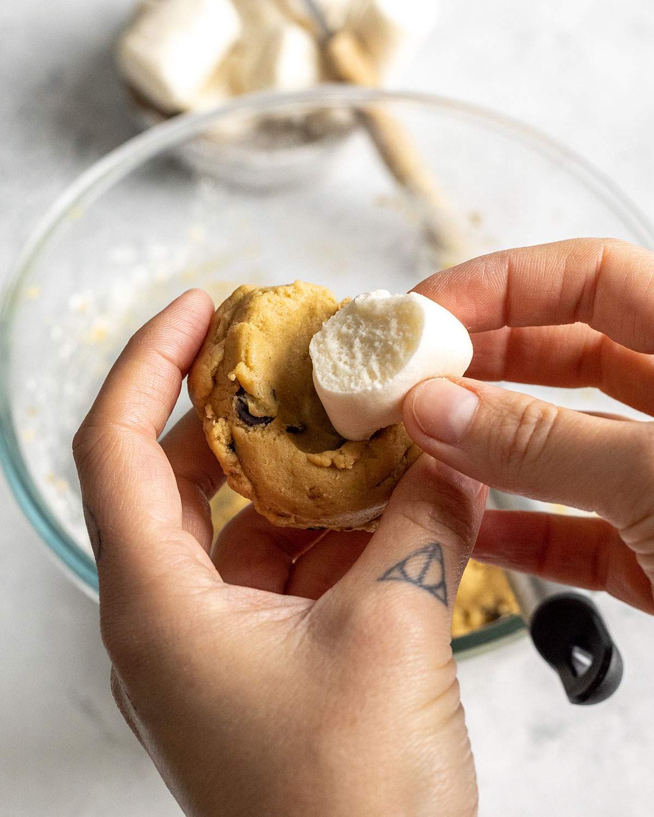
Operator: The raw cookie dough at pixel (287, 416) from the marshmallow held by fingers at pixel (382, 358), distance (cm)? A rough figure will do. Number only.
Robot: 4
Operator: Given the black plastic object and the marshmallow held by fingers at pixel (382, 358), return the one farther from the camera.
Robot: black plastic object
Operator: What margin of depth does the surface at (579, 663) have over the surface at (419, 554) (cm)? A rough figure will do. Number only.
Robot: 6
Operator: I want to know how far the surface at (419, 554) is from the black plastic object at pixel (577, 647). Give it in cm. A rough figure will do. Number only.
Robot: 8
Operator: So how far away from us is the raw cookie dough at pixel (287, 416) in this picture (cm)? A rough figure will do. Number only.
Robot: 30
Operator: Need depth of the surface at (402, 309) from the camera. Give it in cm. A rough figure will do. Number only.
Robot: 27
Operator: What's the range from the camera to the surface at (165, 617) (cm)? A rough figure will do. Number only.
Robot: 26
